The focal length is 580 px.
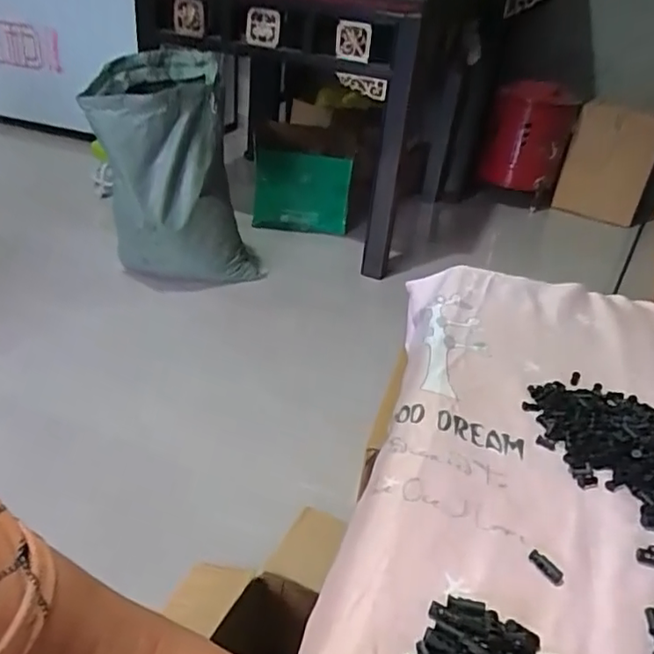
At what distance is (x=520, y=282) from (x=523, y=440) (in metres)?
0.344

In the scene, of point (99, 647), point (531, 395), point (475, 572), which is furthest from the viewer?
point (531, 395)

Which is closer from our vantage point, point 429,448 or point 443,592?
point 443,592

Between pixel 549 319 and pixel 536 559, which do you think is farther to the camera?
pixel 549 319

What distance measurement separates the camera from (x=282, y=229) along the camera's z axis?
7.167 feet

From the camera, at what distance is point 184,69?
1.454 meters

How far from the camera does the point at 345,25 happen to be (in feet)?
4.678

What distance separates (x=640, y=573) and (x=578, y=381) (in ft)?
0.765

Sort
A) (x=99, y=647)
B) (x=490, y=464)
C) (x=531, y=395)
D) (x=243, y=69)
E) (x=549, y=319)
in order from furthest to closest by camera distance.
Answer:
(x=243, y=69) > (x=549, y=319) > (x=531, y=395) > (x=490, y=464) > (x=99, y=647)

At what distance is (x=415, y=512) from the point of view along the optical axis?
0.443 metres

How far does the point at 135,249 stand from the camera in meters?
1.611

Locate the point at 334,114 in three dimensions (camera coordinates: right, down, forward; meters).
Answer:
(0.027, -0.770, 2.116)

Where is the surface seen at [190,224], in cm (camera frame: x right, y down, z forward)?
(-36.1, -27.1, 154.0)

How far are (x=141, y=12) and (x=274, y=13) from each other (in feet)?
1.280

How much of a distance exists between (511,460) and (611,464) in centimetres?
8.4

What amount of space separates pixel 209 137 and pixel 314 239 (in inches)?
30.62

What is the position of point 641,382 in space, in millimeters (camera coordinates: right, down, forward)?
(339, 60, 627)

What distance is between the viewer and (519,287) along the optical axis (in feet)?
2.649

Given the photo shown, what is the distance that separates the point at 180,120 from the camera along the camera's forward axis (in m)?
1.433

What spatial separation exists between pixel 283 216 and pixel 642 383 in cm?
165.1

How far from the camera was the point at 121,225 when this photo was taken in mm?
1587

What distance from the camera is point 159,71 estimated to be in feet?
4.733

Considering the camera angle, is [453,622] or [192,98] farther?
[192,98]
